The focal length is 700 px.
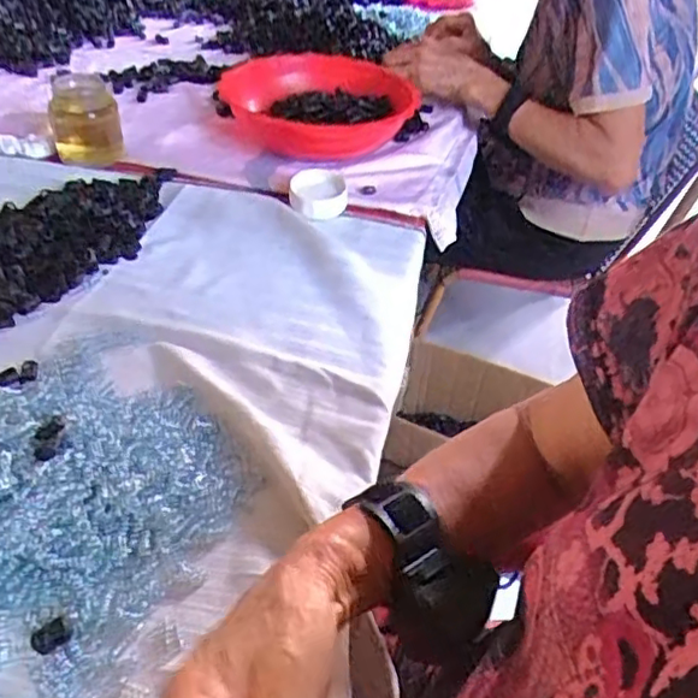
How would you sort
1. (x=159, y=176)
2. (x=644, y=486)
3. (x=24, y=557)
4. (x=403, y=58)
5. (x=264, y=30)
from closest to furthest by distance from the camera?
(x=644, y=486)
(x=24, y=557)
(x=159, y=176)
(x=403, y=58)
(x=264, y=30)

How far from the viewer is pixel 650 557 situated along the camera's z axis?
9.44 inches

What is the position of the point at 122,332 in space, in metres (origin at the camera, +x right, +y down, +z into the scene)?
(-0.189, -0.014, 0.584)

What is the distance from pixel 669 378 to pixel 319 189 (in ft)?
1.837

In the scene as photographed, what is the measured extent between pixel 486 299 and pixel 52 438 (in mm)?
1134

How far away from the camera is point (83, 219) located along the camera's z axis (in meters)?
0.669

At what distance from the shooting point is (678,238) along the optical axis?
314mm

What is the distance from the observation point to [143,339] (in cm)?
58.1

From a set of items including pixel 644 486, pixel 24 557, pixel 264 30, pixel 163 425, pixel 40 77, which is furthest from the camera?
pixel 264 30

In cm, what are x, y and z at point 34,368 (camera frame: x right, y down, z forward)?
(-23.9, 1.5, 53.3)

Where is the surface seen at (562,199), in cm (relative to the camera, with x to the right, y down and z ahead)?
(31.3, -22.0, 102.7)

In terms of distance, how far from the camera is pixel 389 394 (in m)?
0.570

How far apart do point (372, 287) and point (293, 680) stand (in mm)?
441

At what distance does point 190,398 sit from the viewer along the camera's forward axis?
1.732 ft

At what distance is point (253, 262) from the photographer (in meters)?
0.690

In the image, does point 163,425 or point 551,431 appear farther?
point 163,425

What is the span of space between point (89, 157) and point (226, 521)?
1.863ft

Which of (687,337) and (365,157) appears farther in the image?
(365,157)

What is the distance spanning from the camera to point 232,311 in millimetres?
623

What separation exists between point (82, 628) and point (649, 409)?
1.027ft

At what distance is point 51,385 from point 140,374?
0.210 ft

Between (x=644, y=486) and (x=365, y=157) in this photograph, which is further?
(x=365, y=157)

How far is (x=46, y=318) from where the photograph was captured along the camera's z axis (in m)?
0.589
